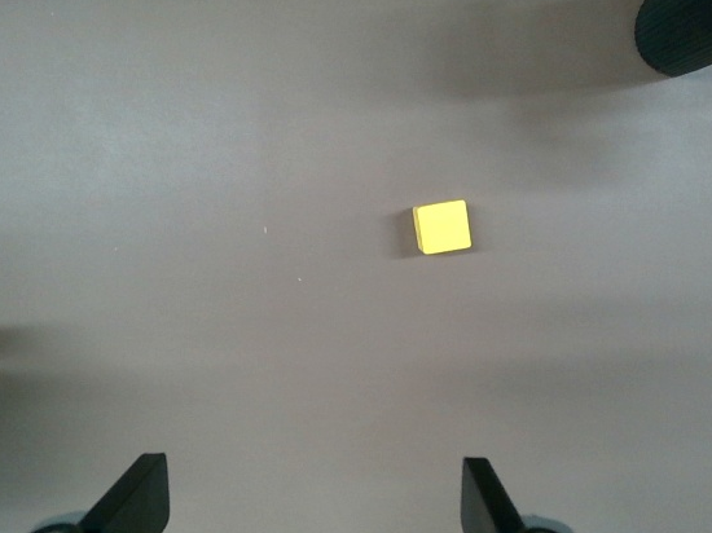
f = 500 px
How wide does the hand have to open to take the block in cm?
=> Roughly 5.4 cm.
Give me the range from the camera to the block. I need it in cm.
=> Roughly 51.3 cm.
